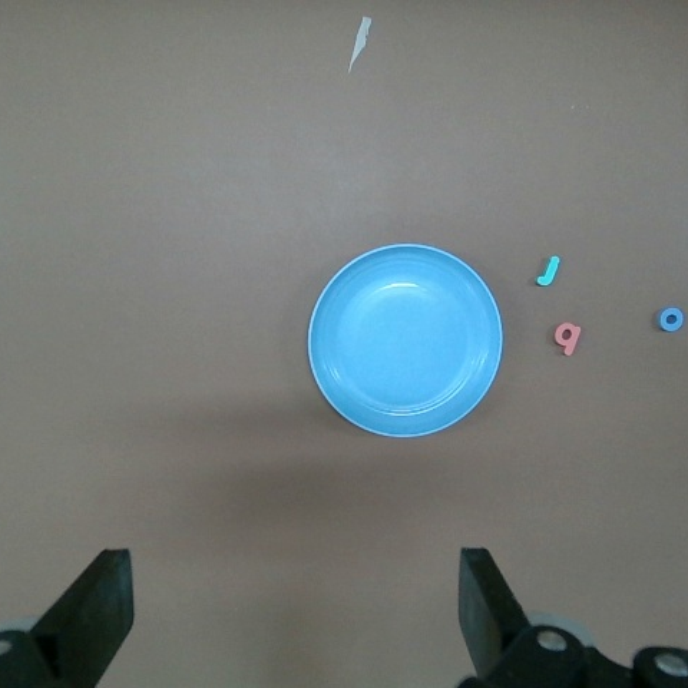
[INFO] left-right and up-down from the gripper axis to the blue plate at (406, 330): 8.7cm right; 4.6cm up.
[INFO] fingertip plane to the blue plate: 42.5cm.
